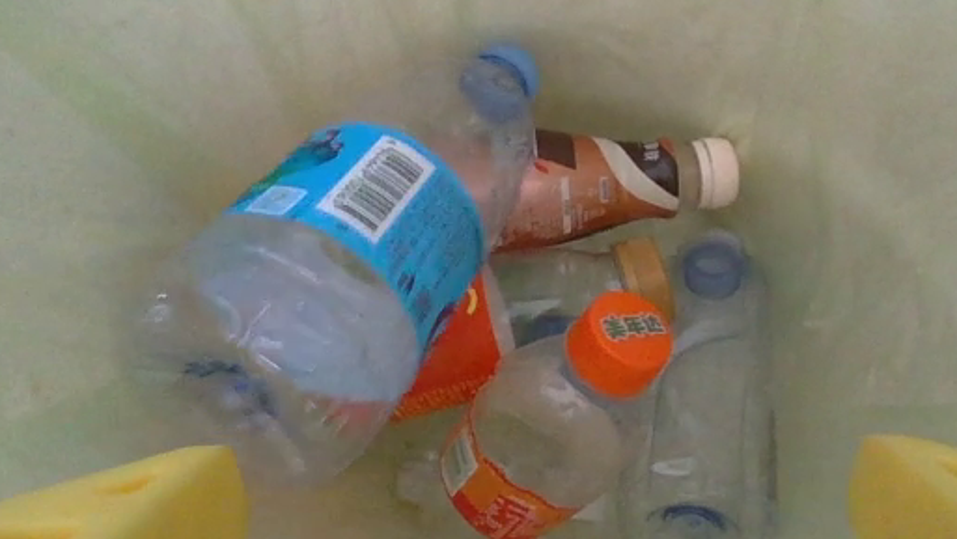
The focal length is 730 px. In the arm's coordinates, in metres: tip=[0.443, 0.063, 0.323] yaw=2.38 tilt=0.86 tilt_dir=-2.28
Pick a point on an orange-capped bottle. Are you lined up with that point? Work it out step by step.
Orange-capped bottle: at (545, 444)
Going straight down, the gripper lands at: (574, 503)
Error right in the picture: about -0.008 m
Error up in the picture: about 0.017 m
Picture right, in the arm's axes = (cos(yaw), sin(yaw)) = (cos(2.38), sin(2.38)) = (-0.724, 0.690)
Picture up, in the arm's axes = (-sin(yaw), cos(yaw)) = (-0.690, -0.724)
Move = error right * picture right + error up * picture up = -0.008 * (-0.724, 0.690) + 0.017 * (-0.690, -0.724) = (-0.006, -0.018) m
New position = tip + move = (0.443, 0.063) + (-0.006, -0.018) = (0.437, 0.045) m
Length of the move = sqrt((-0.006)^2 + (-0.018)^2) = 0.019 m
Lined up (within 0.02 m)? 0.019 < 0.02, so yes
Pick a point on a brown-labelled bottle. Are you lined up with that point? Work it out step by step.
Brown-labelled bottle: at (601, 178)
Going straight down, the gripper lands at: (574, 503)
Error right in the picture: about 0.015 m
Error up in the picture: about 0.132 m
Picture right, in the arm's axes = (cos(yaw), sin(yaw)) = (cos(2.38), sin(2.38)) = (-0.724, 0.690)
Picture up, in the arm's axes = (-sin(yaw), cos(yaw)) = (-0.690, -0.724)
Move = error right * picture right + error up * picture up = 0.015 * (-0.724, 0.690) + 0.132 * (-0.690, -0.724) = (-0.102, -0.085) m
New position = tip + move = (0.443, 0.063) + (-0.102, -0.085) = (0.341, -0.022) m
Length of the move = sqrt((-0.102)^2 + (-0.085)^2) = 0.133 m
Lined up (within 0.02 m)? 0.133 >= 0.02, so no
